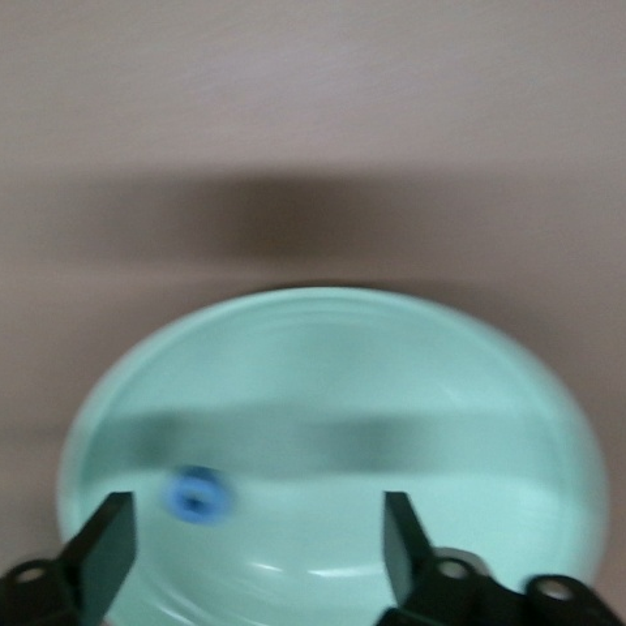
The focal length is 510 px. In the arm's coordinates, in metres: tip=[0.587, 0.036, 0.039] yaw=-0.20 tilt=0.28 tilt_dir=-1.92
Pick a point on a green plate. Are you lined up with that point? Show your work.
Green plate: pixel (270, 411)
Spot straight below the gripper: (270, 431)
Offset right in the picture ≈ 0.001 m
Offset up in the picture ≈ 0.008 m
Picture right, in the arm's axes = (cos(yaw), sin(yaw)) = (cos(-0.20), sin(-0.20)) = (0.980, -0.199)
Picture up, in the arm's axes = (-sin(yaw), cos(yaw)) = (0.199, 0.980)
Move = offset right × picture right + offset up × picture up = 0.001 × (0.980, -0.199) + 0.008 × (0.199, 0.980) = (0.003, 0.008) m
Target = tip + move = (0.587, 0.036) + (0.003, 0.008) = (0.590, 0.044) m
Length of the move = √(0.003² + 0.008²) = 0.009 m
Lined up (within 0.02 m)? 0.009 < 0.02, so yes
